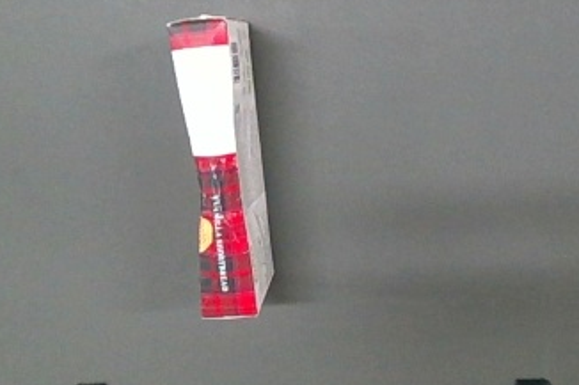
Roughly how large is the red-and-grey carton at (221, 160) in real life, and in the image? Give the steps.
Real size ≈ 21.3 cm
Edge pixels: (207, 17), (238, 317)
Size in pixels = √((238 - 207)² + (317 - 17)²) = 302 px
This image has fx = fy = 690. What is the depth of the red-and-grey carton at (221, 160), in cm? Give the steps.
Depth = focal length · real size / size in pixels = 690 · 21.3 / 302 = 48.7 cm
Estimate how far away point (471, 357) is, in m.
0.568
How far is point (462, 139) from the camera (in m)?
0.529
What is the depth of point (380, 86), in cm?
52.0
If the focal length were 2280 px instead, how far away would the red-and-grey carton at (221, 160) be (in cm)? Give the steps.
Depth = focal length · real size / size in pixels = 2280 · 21.3 / 302 = 160.8 cm
